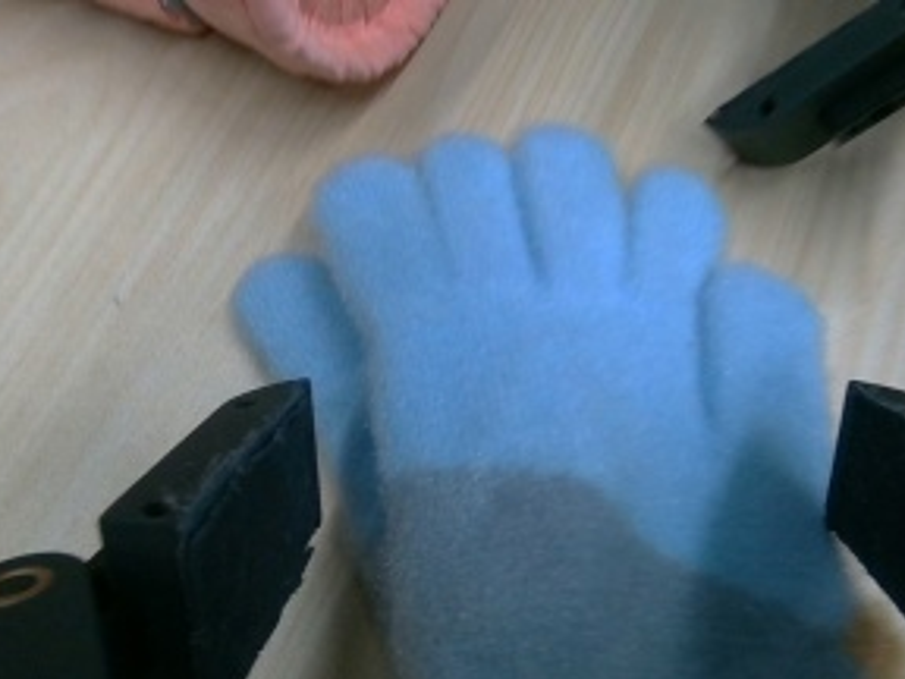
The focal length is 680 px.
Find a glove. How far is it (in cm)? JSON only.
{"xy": [557, 359], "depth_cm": 9.7}
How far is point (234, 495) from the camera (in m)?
0.068
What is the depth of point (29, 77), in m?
0.136
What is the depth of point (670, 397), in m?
0.098
